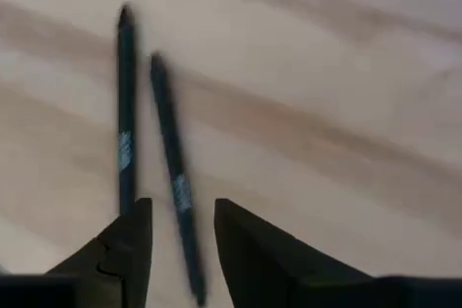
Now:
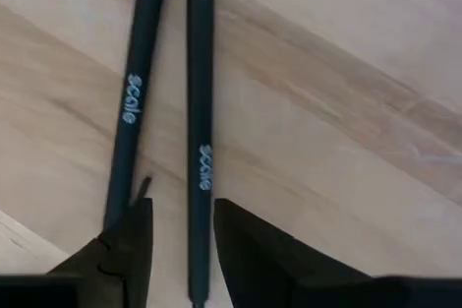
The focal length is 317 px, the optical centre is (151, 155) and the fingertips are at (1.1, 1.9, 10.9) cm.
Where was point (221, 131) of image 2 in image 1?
[193, 161]
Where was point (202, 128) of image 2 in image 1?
[174, 158]
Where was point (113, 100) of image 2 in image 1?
[115, 153]
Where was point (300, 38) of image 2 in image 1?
[232, 93]
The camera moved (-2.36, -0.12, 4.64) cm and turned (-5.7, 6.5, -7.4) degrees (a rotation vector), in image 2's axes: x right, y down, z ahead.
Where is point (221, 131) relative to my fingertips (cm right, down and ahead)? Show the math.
Match in image 1: (193, 161)
Lens distortion: small
Corrected for the turn = (193, 161) rotated by (5.7, -6.5, 7.4) degrees = (158, 133)
Shift in x = 158 - 221 = -63 px
Pixels from centre = 158 - 151 = 7 px
Depth = (focal length * move right - pixels from centre * move ahead) / shift = (317 * (-2.36) - 7 * 4.64) / (-63) = (-748.12 - 32.48) / (-63) = -780.6 / (-63) = 12.4 cm
Right of the camera = (x - centre x) * depth / focal length = (221 - 151) * 12.4 / 317 = 2.7 cm
Down from the camera = (y - centre y) * depth / focal length = (131 - 155) * 12.4 / 317 = -0.9 cm
From the fingertips = (right, down, depth) - fingertips = (2.7, -0.9, 12.4) - (1.1, 1.9, 10.9) = (1.6, -2.8, 1.5) cm
If I closed now, would that point be between the fingertips? no
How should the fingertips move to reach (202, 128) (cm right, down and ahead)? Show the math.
Match in image 1: (174, 158)
Lens distortion: small
Corrected for the turn = (174, 158) rotated by (5.7, -6.5, 7.4) degrees = (140, 127)
Shift in x = 140 - 202 = -62 px
Pixels from centre = 140 - 151 = -11 px
Depth = (focal length * move right - pixels from centre * move ahead) / shift = (317 * (-2.36) - (-11) * 4.64) / (-62) = (-748.12 - (-51.04)) / (-62) = -697.08 / (-62) = 11.2 cm
Right of the camera = (x - centre x) * depth / focal length = (202 - 151) * 11.2 / 317 = 1.8 cm
Down from the camera = (y - centre y) * depth / focal length = (128 - 155) * 11.2 / 317 = -1.0 cm
From the fingertips = (right, down, depth) - fingertips = (1.8, -1.0, 11.2) - (1.1, 1.9, 10.9) = (0.7, -2.9, 0.3) cm
If I closed now, would that point be between the fingertips? no
